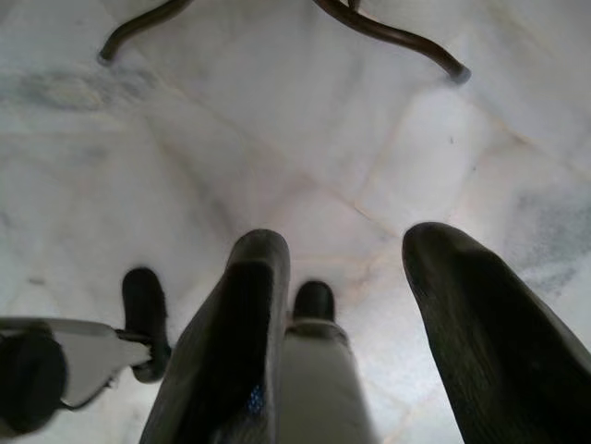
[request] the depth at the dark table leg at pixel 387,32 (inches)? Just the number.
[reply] 20.4
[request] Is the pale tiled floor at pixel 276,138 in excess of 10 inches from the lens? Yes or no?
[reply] Yes
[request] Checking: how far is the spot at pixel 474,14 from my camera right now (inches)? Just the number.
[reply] 24.9
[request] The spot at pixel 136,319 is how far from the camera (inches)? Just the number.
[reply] 25.1
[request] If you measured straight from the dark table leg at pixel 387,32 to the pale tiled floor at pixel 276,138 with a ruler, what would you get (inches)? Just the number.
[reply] 9.5
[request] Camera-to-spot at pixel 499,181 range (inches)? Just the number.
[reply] 24.7
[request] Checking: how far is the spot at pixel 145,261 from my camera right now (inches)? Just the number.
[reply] 26.1
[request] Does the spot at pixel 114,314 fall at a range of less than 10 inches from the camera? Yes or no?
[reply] No
